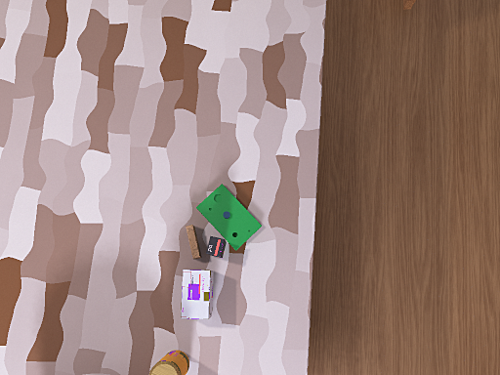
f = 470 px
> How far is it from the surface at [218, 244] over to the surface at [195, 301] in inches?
Roughly 4.4 inches.
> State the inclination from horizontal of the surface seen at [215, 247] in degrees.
Roughly 1 deg.
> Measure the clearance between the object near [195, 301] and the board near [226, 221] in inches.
Roughly 2.4 inches.
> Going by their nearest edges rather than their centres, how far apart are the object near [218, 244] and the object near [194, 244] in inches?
Roughly 0.6 inches.
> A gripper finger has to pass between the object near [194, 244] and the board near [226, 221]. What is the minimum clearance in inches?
Roughly 1.1 inches.
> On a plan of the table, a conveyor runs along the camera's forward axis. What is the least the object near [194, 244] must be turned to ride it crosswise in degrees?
Roughly 76 deg.
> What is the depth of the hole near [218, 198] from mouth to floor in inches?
Roughly 0.2 inches.
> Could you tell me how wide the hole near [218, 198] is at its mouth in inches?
Roughly 0.7 inches.
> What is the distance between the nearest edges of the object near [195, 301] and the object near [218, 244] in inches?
Roughly 1.1 inches.
